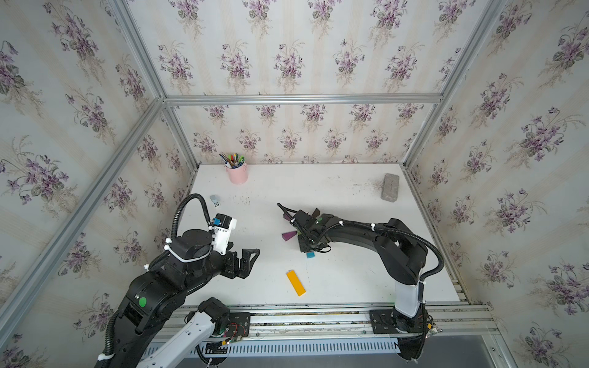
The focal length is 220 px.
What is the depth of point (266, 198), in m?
1.083
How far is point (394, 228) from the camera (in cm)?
51.4
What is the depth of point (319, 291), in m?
0.816
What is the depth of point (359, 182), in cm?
114.9
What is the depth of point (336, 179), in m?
1.164
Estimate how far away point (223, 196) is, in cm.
108.6
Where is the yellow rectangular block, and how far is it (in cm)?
(298, 288), 82.0 cm
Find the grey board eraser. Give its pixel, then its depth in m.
(390, 184), 1.104 m
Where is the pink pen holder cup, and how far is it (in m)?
(237, 178), 1.129 m
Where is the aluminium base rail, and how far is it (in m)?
(333, 332), 0.734 m
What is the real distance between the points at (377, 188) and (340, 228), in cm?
60.1
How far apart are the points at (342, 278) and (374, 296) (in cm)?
12.4
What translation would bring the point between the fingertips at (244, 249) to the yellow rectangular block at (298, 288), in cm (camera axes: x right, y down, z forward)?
15.3, 19.9, 19.2
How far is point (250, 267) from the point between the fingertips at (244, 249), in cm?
7.8
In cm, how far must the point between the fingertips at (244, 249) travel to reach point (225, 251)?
10.8
